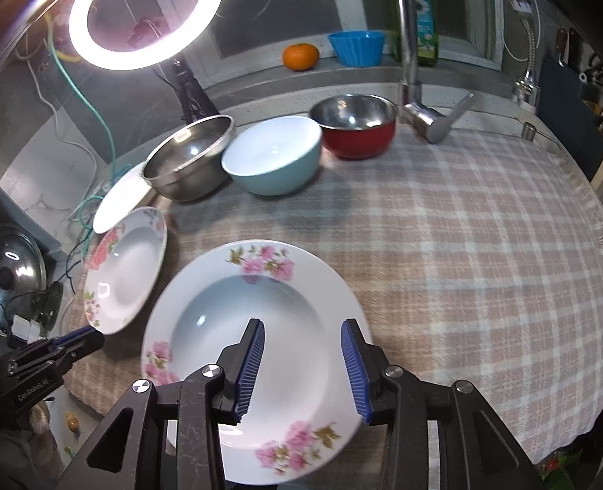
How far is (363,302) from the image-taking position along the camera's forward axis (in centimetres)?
19.0

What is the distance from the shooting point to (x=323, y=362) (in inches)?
6.06

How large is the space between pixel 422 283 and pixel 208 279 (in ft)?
0.621

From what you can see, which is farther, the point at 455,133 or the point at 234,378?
the point at 455,133

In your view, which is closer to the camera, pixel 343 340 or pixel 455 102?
pixel 343 340

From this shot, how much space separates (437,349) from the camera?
154 mm

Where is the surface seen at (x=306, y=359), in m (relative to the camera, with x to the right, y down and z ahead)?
(0.004, 0.083, 0.163)

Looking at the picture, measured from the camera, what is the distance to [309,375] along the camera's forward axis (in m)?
0.154

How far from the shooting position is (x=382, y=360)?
0.266 ft

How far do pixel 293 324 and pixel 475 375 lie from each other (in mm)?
160

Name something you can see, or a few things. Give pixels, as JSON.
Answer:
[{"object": "red bowl", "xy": [357, 126]}]

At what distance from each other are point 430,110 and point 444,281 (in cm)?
22.8

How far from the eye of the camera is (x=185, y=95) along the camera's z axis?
0.335 metres

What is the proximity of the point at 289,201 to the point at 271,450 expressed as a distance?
0.237 meters

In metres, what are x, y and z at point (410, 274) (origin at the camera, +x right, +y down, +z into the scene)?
(0.094, 0.024, 0.193)

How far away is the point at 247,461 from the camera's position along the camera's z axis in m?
0.117

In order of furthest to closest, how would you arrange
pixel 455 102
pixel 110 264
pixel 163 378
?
pixel 455 102
pixel 110 264
pixel 163 378

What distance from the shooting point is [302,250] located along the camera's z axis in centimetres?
19.5
